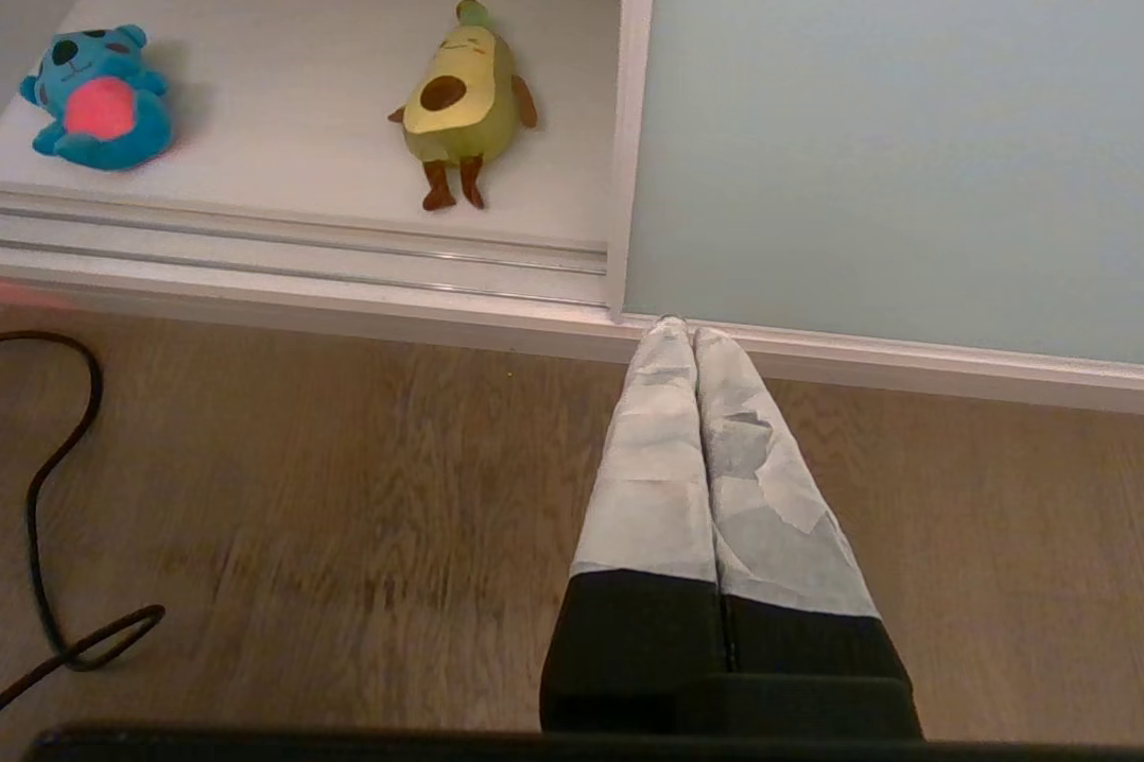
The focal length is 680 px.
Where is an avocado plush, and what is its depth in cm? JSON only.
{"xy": [462, 100], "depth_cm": 72.7}
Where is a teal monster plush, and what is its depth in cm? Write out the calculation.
Location: (96, 100)
Endpoints: (44, 109), (165, 90)
Size in the image = sqrt((165 - 44)^2 + (109 - 90)^2) = 122 px
Physical size: about 12.7 cm
Depth = focal length * physical size / size in the image = 680 * 12.7 / 122 = 70.8 cm
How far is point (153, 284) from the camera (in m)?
0.738
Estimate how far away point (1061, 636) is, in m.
0.718
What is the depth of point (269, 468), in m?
0.723
